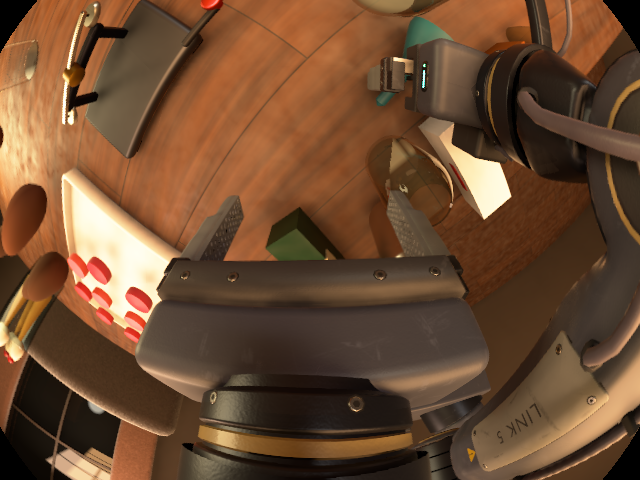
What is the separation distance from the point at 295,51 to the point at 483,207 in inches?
10.62

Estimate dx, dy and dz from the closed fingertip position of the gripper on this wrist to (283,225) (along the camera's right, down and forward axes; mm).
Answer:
(-40, 9, 106)

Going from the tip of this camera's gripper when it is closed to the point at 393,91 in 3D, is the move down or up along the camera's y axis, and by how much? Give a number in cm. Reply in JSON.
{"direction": "up", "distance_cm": 7.5}

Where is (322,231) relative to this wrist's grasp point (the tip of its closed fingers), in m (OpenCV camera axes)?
(0.008, 0.016, 0.138)

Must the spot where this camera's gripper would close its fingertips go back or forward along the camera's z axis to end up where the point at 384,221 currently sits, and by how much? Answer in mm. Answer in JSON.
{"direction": "forward", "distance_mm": 68}

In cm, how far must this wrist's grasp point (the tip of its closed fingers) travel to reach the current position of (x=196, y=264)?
10.1

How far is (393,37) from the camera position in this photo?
15.1cm

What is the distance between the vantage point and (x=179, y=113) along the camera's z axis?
0.195 metres

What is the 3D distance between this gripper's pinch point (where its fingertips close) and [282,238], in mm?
96

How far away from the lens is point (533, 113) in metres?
0.039

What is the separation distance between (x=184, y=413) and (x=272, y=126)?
2182mm

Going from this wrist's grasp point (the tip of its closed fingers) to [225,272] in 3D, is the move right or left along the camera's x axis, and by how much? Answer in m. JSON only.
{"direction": "left", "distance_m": 0.029}

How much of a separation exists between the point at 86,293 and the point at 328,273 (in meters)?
0.624

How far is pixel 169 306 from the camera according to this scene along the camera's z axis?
0.061 metres

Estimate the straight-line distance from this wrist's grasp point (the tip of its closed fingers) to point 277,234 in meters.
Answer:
0.111

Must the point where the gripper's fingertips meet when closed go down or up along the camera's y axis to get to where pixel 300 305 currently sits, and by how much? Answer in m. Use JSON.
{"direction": "down", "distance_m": 0.047}

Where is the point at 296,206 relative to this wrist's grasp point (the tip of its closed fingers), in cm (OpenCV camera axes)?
(-2.5, -1.5, 11.5)

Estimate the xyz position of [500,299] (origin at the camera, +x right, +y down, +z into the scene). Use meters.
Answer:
(1.643, 0.542, 1.517)

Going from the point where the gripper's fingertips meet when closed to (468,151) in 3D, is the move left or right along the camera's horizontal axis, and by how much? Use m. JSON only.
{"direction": "right", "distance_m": 0.103}

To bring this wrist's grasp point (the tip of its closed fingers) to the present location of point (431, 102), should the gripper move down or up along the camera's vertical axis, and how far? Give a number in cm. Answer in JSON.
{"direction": "up", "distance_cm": 4.5}
